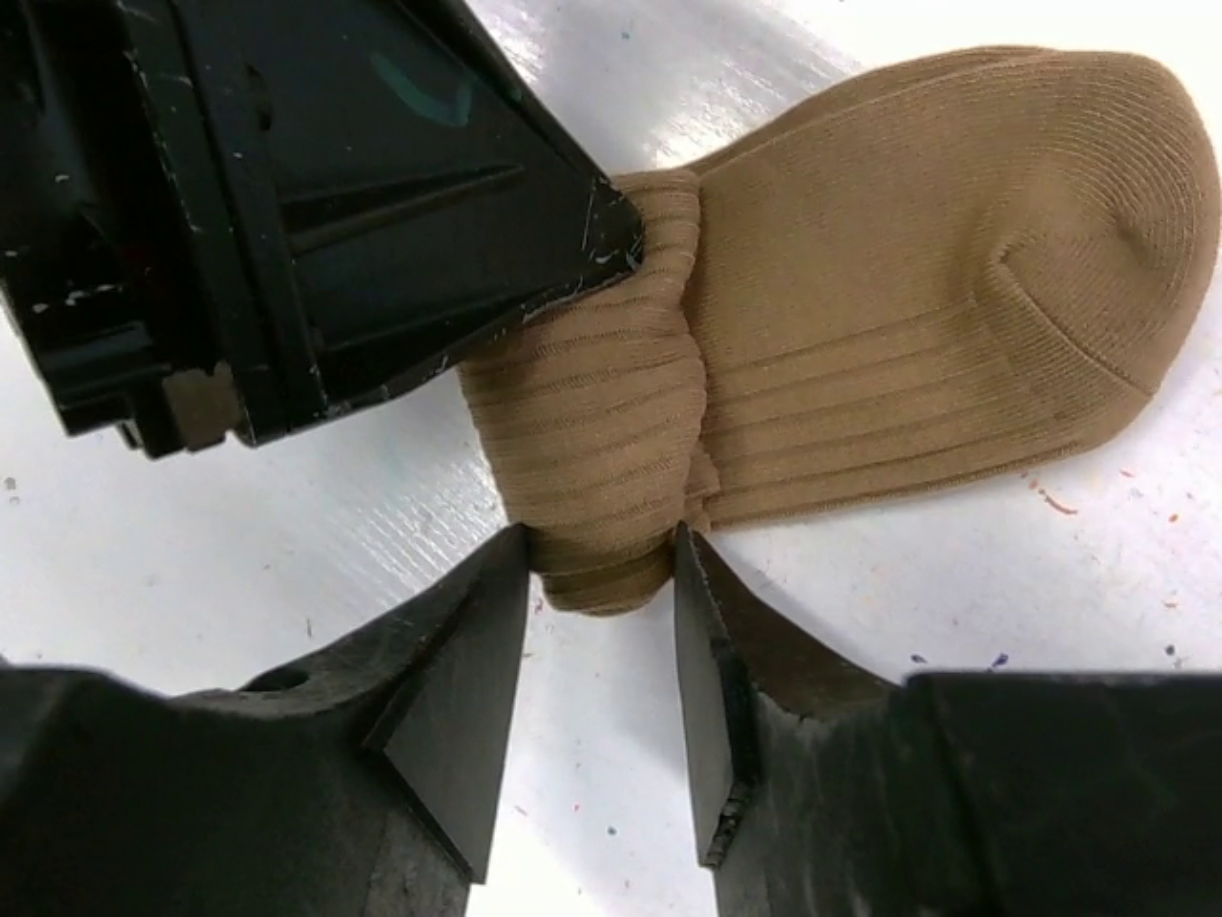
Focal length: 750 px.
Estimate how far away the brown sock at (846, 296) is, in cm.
15.2
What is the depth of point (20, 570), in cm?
21.8
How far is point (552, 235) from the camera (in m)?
0.129
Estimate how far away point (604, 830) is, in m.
0.182
